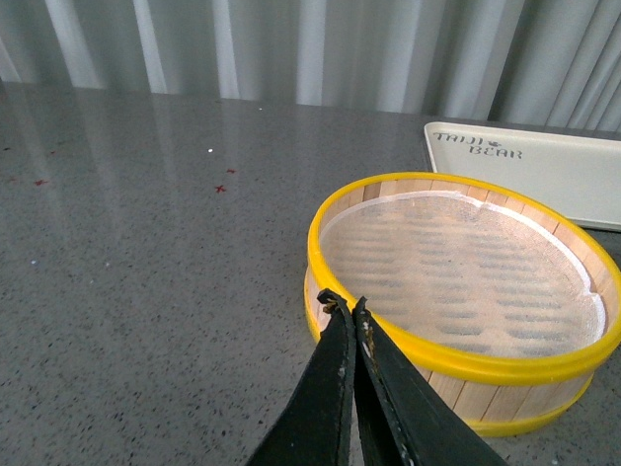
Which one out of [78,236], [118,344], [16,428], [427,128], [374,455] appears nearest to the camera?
[374,455]

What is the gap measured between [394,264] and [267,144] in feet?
1.090

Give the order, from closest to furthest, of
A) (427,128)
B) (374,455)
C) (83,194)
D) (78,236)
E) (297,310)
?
(374,455) → (297,310) → (78,236) → (83,194) → (427,128)

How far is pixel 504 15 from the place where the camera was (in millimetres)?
593

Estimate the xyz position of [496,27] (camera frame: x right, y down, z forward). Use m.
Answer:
(0.284, -0.315, 0.603)

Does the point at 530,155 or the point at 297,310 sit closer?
the point at 297,310

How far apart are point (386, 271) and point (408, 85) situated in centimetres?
47.6

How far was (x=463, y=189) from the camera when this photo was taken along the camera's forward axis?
0.375m

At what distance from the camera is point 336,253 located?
1.053 ft

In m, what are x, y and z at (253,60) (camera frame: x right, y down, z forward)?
(-0.102, -0.307, 0.704)

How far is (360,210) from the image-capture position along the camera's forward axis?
1.195 ft

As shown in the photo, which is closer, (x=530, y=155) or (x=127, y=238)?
(x=127, y=238)

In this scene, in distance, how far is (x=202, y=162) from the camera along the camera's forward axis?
523 mm

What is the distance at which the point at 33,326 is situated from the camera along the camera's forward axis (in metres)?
0.285

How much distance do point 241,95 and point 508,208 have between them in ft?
1.814

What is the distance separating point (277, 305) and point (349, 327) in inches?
9.20

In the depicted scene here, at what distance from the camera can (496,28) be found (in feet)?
1.980

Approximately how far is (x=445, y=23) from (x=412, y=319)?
1.846ft

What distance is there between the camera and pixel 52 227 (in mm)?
387

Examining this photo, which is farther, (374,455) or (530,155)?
(530,155)

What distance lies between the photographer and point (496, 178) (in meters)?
0.536

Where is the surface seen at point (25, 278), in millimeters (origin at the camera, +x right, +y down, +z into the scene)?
(-239, 39, 325)

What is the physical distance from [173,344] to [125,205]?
8.26 inches
